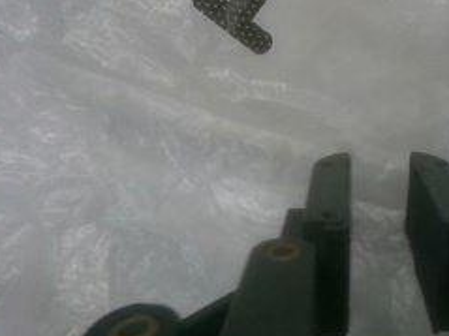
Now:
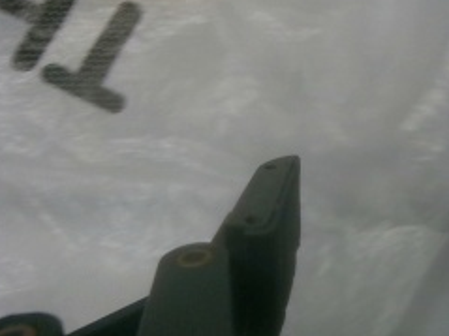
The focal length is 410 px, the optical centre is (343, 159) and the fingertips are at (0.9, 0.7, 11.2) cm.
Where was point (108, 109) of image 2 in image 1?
[252, 48]
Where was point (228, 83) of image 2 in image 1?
[381, 38]
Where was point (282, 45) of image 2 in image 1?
out of view
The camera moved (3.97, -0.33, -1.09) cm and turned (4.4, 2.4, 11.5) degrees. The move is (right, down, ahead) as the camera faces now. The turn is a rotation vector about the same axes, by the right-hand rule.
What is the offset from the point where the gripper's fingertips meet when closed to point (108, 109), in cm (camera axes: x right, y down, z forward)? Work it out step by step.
Same point in image 1: (252, 48)
Lens distortion: small
With the camera's turn undone = (252, 48) rotated by (-4.4, -2.4, -11.5) degrees = (218, 102)
Parallax in x = 218 - 108 = 110 px
Pixels from centre = 218 - 343 = -125 px
Depth = (focal length * move right - pixels from centre * move ahead) / parallax = (410 * 3.97 - (-125) * (-1.09)) / 110 = (1627.7 - 136.25) / 110 = 1491.45 / 110 = 13.6 cm
Right of the camera = (x - centre x) * depth / focal length = (108 - 343) * 13.6 / 410 = -7.8 cm
Down from the camera = (y - centre y) * depth / focal length = (109 - 159) * 13.6 / 410 = -1.7 cm
Offset = (right, down, depth) - fingertips = (-7.8, -1.7, 13.6) - (0.9, 0.7, 11.2) = (-8.7, -2.4, 2.4) cm
If I closed now, would that point be between the fingertips? no
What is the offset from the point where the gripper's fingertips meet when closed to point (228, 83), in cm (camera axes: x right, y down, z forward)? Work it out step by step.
Same point in image 1: (381, 38)
Lens distortion: small
With the camera's turn undone = (381, 38) rotated by (-4.4, -2.4, -11.5) degrees = (342, 68)
Parallax in x = 342 - 228 = 114 px
Pixels from centre = 342 - 343 = -1 px
Depth = (focal length * move right - pixels from centre * move ahead) / parallax = (410 * 3.97 - (-1) * (-1.09)) / 114 = (1627.7 - 1.09) / 114 = 1626.61 / 114 = 14.3 cm
Right of the camera = (x - centre x) * depth / focal length = (228 - 343) * 14.3 / 410 = -4.0 cm
Down from the camera = (y - centre y) * depth / focal length = (83 - 159) * 14.3 / 410 = -2.7 cm
Offset = (right, down, depth) - fingertips = (-4.0, -2.7, 14.3) - (0.9, 0.7, 11.2) = (-4.9, -3.4, 3.1) cm
If I closed now, would that point be between the fingertips? no
